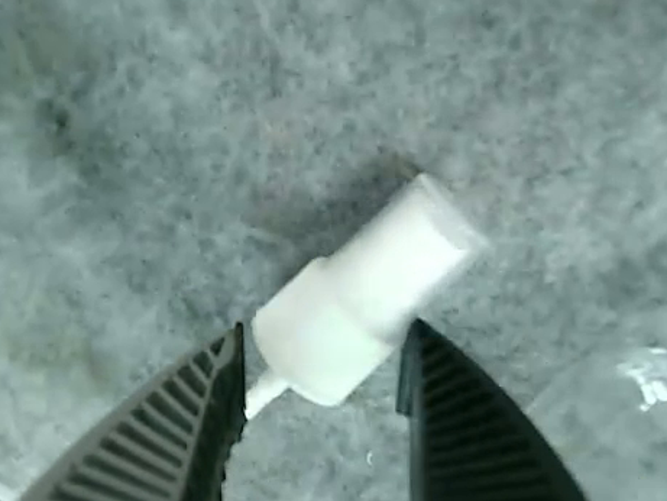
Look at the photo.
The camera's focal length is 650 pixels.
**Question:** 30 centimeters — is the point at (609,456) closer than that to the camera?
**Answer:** yes

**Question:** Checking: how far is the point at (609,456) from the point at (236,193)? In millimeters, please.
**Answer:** 96 millimeters

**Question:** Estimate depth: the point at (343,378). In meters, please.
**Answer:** 0.122 meters

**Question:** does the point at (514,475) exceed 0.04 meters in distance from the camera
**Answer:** yes

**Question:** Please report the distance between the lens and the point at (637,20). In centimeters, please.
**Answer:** 10.7 centimeters

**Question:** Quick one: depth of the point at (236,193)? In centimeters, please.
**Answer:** 12.0 centimeters

